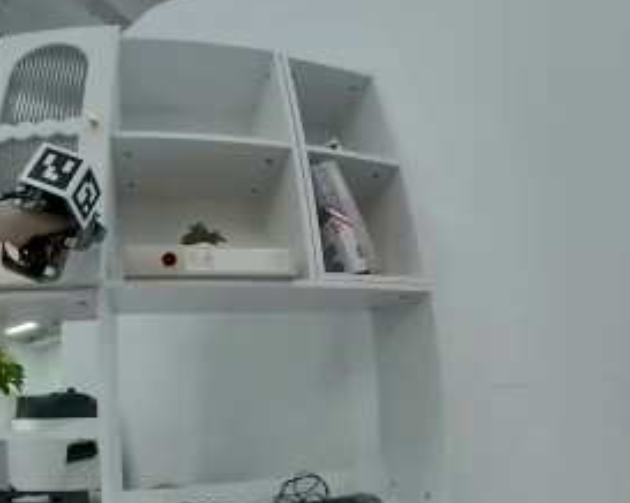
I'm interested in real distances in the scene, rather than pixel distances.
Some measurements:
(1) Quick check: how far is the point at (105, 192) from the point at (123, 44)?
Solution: Around 17.6 in.
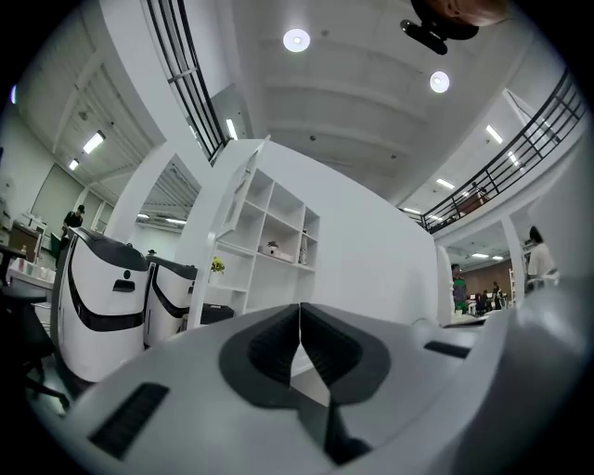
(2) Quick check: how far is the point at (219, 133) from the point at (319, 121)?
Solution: Around 126.7 in.
